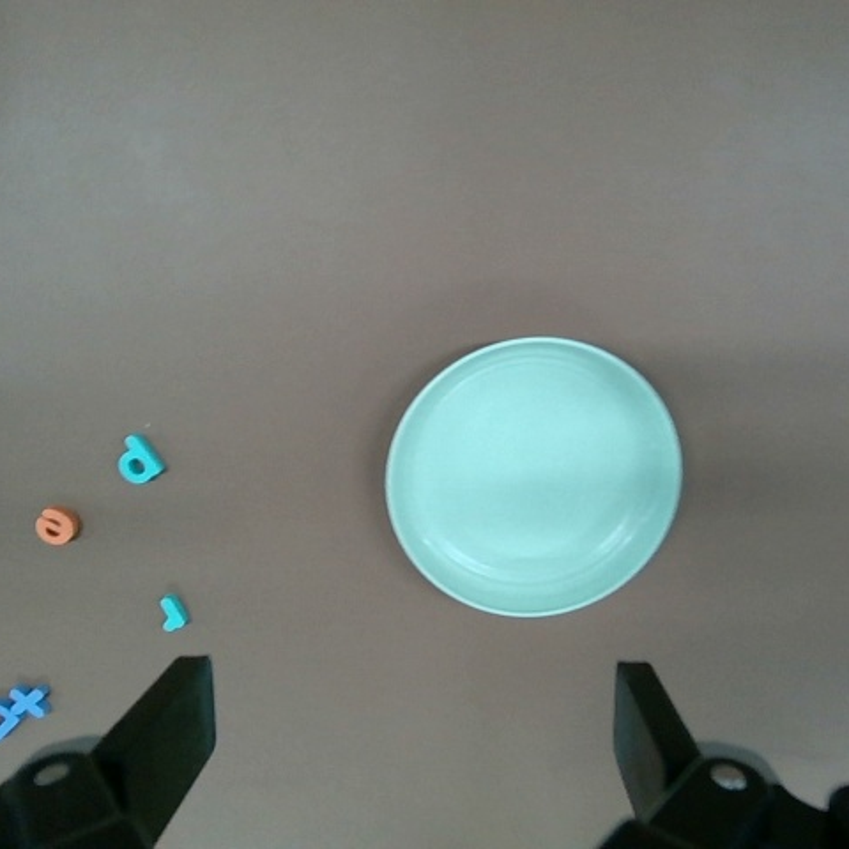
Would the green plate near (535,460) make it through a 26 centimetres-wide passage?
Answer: Yes.
